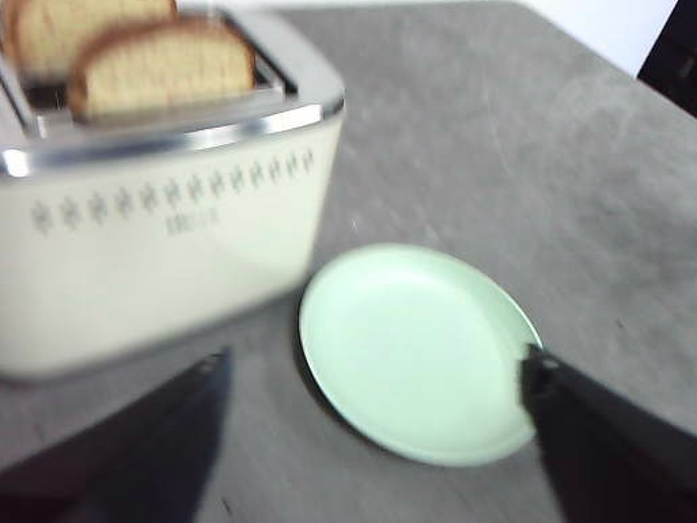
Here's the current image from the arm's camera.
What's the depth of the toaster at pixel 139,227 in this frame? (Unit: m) That's 0.36 meters.
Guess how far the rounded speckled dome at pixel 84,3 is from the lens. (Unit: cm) That's 36 centimeters.
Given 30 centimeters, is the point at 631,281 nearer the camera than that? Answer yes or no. No.
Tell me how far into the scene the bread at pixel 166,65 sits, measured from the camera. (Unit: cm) About 34 centimeters.
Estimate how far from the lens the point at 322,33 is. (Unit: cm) Estimated at 88 centimeters.
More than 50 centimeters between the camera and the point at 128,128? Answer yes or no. No.
